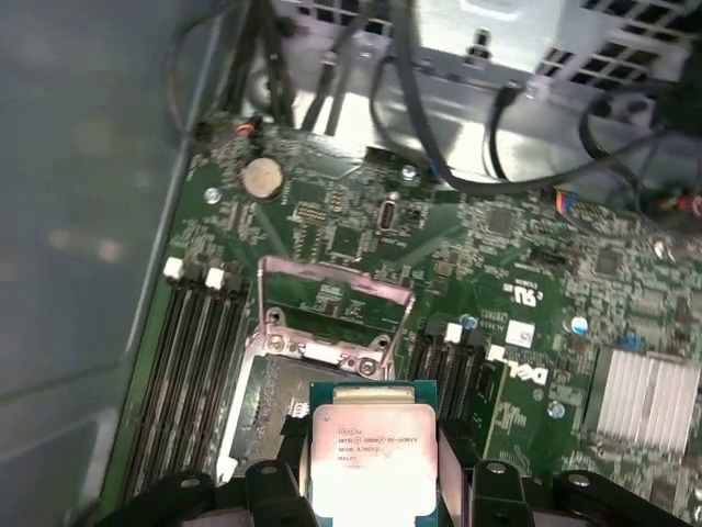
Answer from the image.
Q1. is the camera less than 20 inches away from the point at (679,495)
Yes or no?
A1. Yes

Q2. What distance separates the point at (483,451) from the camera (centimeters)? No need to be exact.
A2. 19 centimeters

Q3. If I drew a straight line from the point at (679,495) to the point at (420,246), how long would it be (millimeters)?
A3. 180 millimeters

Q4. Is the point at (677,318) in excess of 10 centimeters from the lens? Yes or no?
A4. Yes

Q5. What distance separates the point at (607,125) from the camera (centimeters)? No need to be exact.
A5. 24 centimeters

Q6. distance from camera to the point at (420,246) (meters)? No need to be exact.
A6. 0.22 meters

